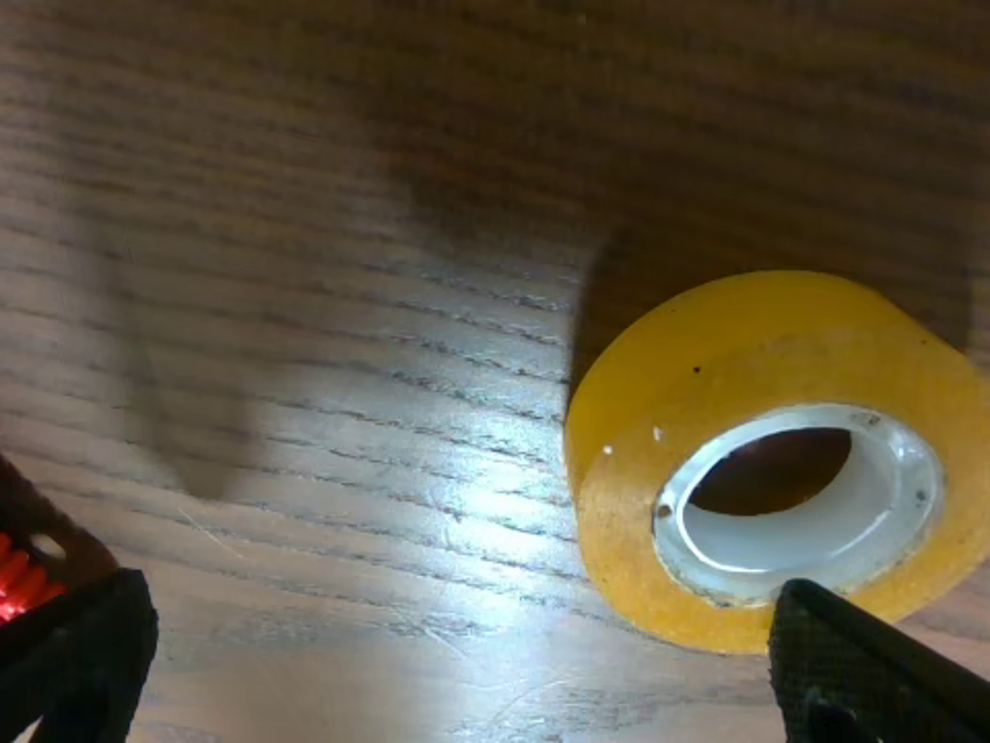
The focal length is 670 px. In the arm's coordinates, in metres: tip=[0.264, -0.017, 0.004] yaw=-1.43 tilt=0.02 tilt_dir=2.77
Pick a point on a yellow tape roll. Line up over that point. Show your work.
Yellow tape roll: pixel (795, 486)
Spot straight below the gripper: (455, 522)
Offset right in the picture ≈ 0.054 m
Offset up in the picture ≈ 0.010 m
Picture right, in the arm's axes = (cos(yaw), sin(yaw)) = (cos(-1.43), sin(-1.43)) = (0.140, -0.990)
Picture up, in the arm's axes = (-sin(yaw), cos(yaw)) = (0.990, 0.140)
Move = offset right × picture right + offset up × picture up = 0.054 × (0.140, -0.990) + 0.010 × (0.990, 0.140) = (0.017, -0.052) m
Target = tip + move = (0.264, -0.017) + (0.017, -0.052) = (0.281, -0.069) m
Distance to move = √(0.017² + (-0.052)²) = 0.055 m
Already lined up (within 0.02 m)? 0.055 ≥ 0.02, so no
